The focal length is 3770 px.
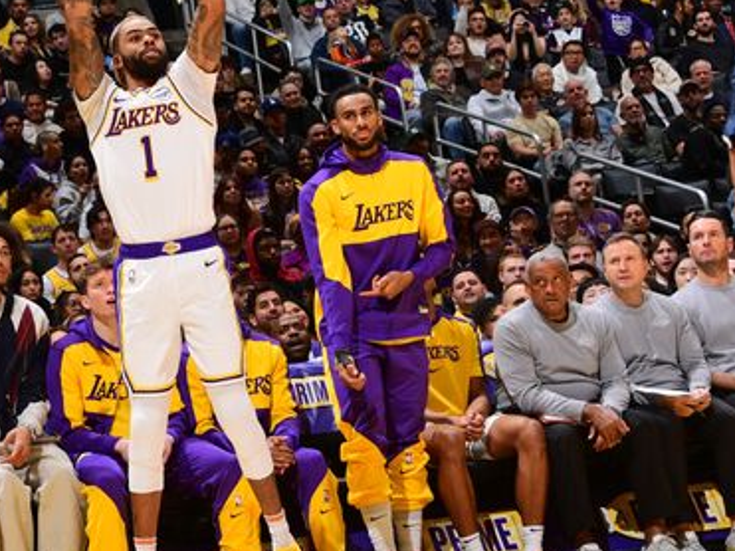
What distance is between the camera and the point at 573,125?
31.9m

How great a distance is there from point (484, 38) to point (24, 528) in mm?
18536

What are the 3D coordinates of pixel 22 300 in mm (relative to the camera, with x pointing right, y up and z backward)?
(-1707, -123, -18643)

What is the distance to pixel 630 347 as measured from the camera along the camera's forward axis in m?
18.9

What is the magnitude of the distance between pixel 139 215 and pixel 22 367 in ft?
10.2

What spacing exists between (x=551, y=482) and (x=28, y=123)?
12590mm

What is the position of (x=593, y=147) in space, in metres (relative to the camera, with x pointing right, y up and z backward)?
(1.89, 1.07, -31.66)

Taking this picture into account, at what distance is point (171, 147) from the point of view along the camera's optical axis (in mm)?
15263

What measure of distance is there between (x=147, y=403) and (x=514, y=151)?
15.5 m

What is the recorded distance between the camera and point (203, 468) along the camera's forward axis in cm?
1711

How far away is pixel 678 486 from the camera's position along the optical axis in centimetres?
1820

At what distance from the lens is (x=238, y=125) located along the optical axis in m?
30.8

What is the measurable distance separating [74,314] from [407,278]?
15.9 ft

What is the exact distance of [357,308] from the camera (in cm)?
1742

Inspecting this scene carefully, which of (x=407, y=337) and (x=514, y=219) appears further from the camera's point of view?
(x=514, y=219)

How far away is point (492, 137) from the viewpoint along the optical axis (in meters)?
30.8

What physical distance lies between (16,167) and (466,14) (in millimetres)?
7853

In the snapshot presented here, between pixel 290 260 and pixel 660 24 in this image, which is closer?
pixel 290 260

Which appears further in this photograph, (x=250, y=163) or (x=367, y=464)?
(x=250, y=163)

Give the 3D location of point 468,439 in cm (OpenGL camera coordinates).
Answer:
(48, -78, -1803)

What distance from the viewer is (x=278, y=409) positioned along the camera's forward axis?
18.1 m

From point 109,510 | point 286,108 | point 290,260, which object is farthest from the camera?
point 286,108

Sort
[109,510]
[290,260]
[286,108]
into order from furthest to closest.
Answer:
[286,108] > [290,260] > [109,510]
